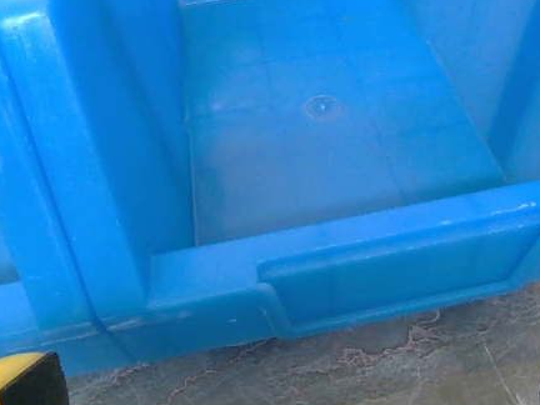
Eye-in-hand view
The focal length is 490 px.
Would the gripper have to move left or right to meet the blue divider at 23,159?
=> Easy: left.
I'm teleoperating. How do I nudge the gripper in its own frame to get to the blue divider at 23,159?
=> Shift 5.8 cm left, 3.5 cm up and 2.4 cm forward.
